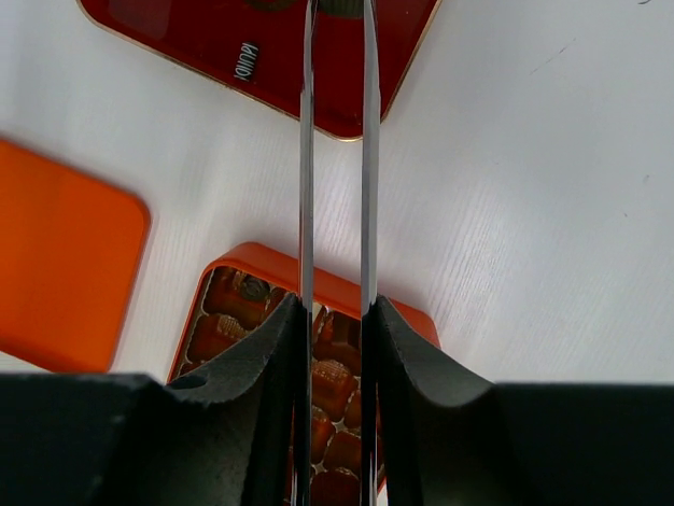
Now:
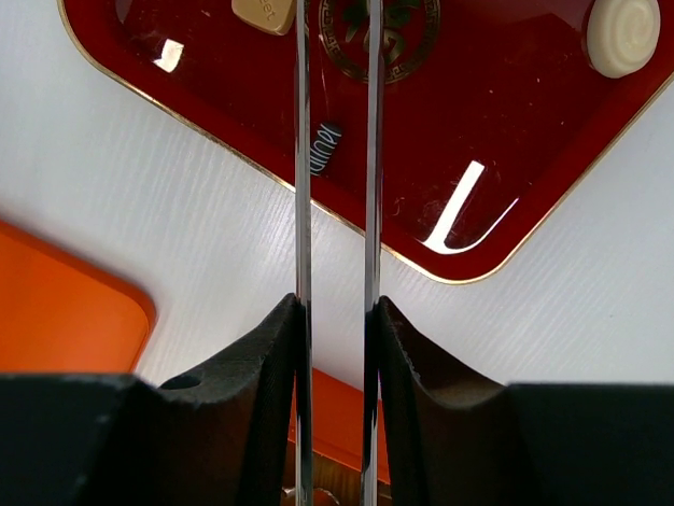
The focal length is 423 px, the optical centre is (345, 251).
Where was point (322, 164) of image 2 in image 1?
[248, 71]
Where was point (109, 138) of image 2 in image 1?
[109, 79]
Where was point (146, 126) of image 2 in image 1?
[132, 66]
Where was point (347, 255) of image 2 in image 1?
[281, 139]
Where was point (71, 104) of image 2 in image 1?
[84, 60]
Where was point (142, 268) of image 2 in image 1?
[138, 177]
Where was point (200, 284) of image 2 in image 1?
[180, 184]
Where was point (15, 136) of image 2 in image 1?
[50, 89]
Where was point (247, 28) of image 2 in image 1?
out of view
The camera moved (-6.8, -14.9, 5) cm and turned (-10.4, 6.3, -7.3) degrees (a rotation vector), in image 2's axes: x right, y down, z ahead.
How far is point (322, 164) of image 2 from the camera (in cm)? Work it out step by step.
Same point in image 1: (248, 71)
Lens distortion: small
With the camera's turn undone = (248, 71) rotated by (10.4, -6.3, 7.3) degrees = (217, -52)
Parallax in y = -52 - 164 = -216 px
Pixels from centre = -52 - 251 = -303 px
Depth = (focal length * move down - pixels from centre * move ahead) / parallax = (423 * (-14.9) - (-303) * 5) / (-216) = (-6302.7 - (-1515)) / (-216) = -4787.7 / (-216) = 22.2 cm
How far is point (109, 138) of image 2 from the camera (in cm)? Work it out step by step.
Same point in image 1: (109, 79)
Lens distortion: small
With the camera's turn undone = (109, 79) rotated by (10.4, -6.3, 7.3) degrees = (47, -75)
Parallax in y = -75 - 138 = -213 px
Pixels from centre = -75 - 251 = -326 px
Depth = (focal length * move down - pixels from centre * move ahead) / parallax = (423 * (-14.9) - (-326) * 5) / (-213) = (-6302.7 - (-1630)) / (-213) = -4672.7 / (-213) = 21.9 cm
